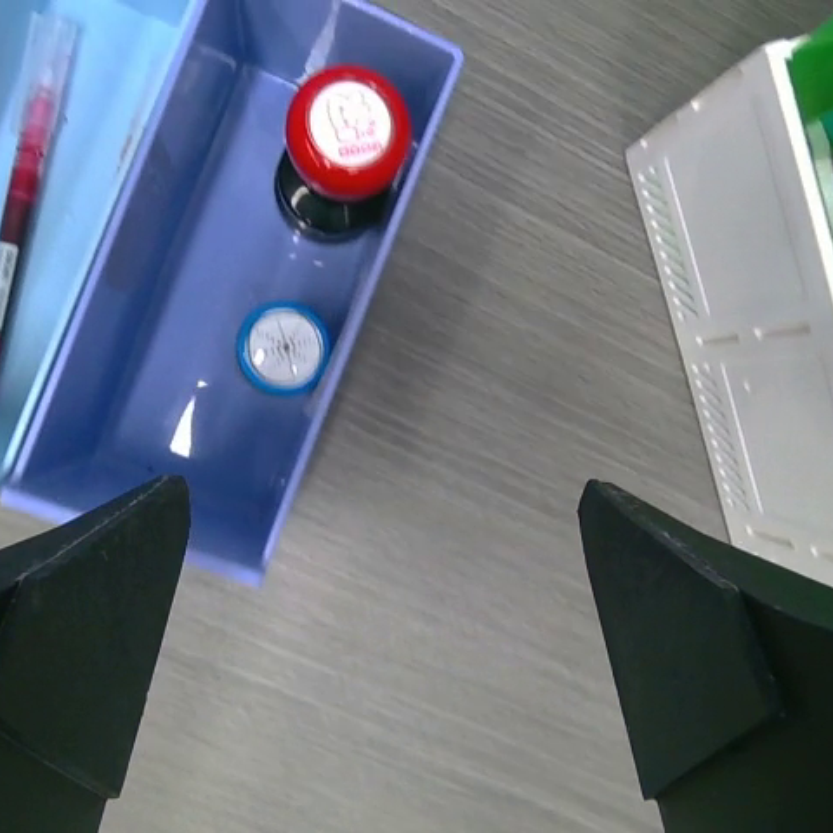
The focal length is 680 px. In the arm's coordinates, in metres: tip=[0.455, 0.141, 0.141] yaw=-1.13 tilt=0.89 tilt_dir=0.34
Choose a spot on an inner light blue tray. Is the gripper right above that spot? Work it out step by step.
Inner light blue tray: pixel (144, 398)
Spot straight below the gripper: (349, 464)
Gap right in the picture ≈ -0.078 m
Gap up in the picture ≈ 0.026 m
Picture right, in the arm's axes = (cos(yaw), sin(yaw)) = (cos(-1.13), sin(-1.13)) = (0.427, -0.904)
Picture up, in the arm's axes = (-sin(yaw), cos(yaw)) = (0.904, 0.427)
Move = gap right * picture right + gap up * picture up = -0.078 * (0.427, -0.904) + 0.026 * (0.904, 0.427) = (-0.010, 0.082) m
Goal = tip + move = (0.455, 0.141) + (-0.010, 0.082) = (0.445, 0.223) m
Length of the move = sqrt((-0.010)^2 + 0.082^2) = 0.083 m
Lined up (within 0.02 m)? 0.083 >= 0.02, so no
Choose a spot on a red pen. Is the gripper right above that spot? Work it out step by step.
Red pen: pixel (52, 39)
Spot straight below the gripper: (349, 464)
Gap right in the picture ≈ -0.110 m
Gap up in the picture ≈ 0.156 m
Picture right, in the arm's axes = (cos(yaw), sin(yaw)) = (cos(-1.13), sin(-1.13)) = (0.427, -0.904)
Picture up, in the arm's axes = (-sin(yaw), cos(yaw)) = (0.904, 0.427)
Move = gap right * picture right + gap up * picture up = -0.110 * (0.427, -0.904) + 0.156 * (0.904, 0.427) = (0.094, 0.166) m
Goal = tip + move = (0.455, 0.141) + (0.094, 0.166) = (0.549, 0.307) m
Length of the move = sqrt(0.094^2 + 0.166^2) = 0.191 m
Lined up (within 0.02 m)? 0.191 >= 0.02, so no
